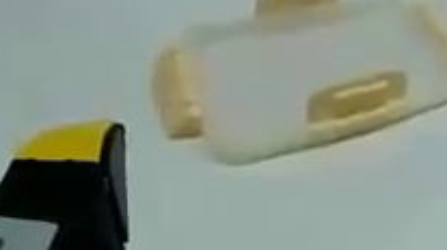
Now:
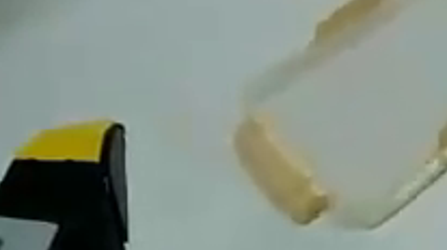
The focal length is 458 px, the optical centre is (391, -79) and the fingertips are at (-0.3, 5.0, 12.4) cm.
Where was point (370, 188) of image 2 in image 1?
[241, 133]
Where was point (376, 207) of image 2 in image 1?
[238, 149]
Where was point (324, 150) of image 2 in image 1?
[220, 92]
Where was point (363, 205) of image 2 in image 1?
[229, 142]
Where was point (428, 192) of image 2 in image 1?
[289, 155]
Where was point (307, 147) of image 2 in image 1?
[206, 84]
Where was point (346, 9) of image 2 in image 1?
out of view
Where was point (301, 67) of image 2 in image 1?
[237, 32]
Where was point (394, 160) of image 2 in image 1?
[273, 120]
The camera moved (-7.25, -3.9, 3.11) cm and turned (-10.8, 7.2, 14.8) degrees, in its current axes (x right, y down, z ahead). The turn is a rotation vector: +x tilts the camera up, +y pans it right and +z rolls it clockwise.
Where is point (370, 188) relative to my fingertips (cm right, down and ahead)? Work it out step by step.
Same point in image 1: (241, 133)
Lens distortion: noticeable, but triangulation still works here
With the camera's turn undone = (241, 133) rotated by (10.8, -7.2, -14.8) degrees = (236, 79)
Parallax in x = 236 - 370 = -134 px
Pixels from centre = 236 - 391 = -155 px
Depth = (focal length × move right - pixels from centre × move ahead) / parallax = (458 × (-7.25) - (-155) × 3.11) / (-134) = (-3320.5 - (-482.05)) / (-134) = -2838.45 / (-134) = 21.2 cm
Right of the camera ≈ -1.1 cm
Down from the camera ≈ 14.1 cm
Offset = (right, down, depth) - fingertips = (-1.1, 14.1, 21.2) - (-0.3, 5.0, 12.4) = (-0.8, 9.1, 8.8) cm
Is that point where the fingertips would close? no
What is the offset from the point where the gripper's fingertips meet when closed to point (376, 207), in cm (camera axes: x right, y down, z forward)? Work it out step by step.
Same point in image 1: (238, 149)
Lens distortion: too large to triangulate
Estimated depth ≈ 19.4 cm
Right of the camera ≈ -0.7 cm
Down from the camera ≈ 14.2 cm
Offset = (right, down, depth) - fingertips = (-0.7, 14.2, 19.4) - (-0.3, 5.0, 12.4) = (-0.4, 9.2, 7.0) cm
Is that point where the fingertips would close? no
